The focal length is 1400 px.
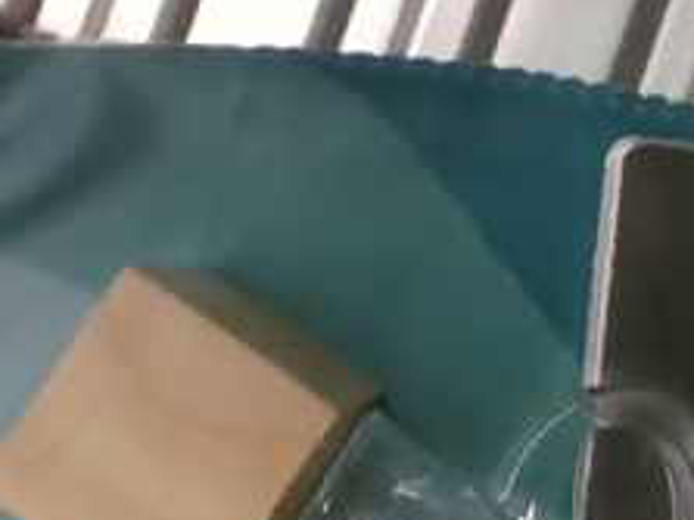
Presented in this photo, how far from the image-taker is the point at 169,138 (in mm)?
380

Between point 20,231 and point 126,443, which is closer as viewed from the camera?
point 126,443

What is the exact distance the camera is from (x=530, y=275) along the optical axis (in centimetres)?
36.5

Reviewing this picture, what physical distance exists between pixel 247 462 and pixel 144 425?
25mm

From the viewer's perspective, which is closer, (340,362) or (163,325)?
(163,325)

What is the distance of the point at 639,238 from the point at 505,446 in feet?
0.214

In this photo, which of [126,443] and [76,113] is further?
[76,113]

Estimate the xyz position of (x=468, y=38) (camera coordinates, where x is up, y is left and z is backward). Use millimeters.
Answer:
(59, -32, -373)

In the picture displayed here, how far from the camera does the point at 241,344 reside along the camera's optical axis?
1.054 feet

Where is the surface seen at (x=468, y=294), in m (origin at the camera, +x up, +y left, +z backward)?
(-0.009, -0.032, -0.368)

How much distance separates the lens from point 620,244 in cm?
34.9

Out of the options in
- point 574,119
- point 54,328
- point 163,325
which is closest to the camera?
point 163,325

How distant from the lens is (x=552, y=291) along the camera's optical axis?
1.195ft

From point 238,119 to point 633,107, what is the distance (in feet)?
0.342

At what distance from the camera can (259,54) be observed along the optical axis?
1.229 feet

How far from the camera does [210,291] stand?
0.357 meters

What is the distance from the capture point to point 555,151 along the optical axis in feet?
1.189

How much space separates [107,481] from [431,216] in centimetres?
10.6

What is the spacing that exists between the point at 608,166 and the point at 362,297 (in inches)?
2.90

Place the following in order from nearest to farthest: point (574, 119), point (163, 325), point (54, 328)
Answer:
point (163, 325) < point (574, 119) < point (54, 328)

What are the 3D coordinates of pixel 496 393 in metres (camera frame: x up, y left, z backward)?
(-0.035, -0.039, -0.367)

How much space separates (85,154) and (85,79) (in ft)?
0.065

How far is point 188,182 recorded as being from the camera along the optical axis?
38.0cm
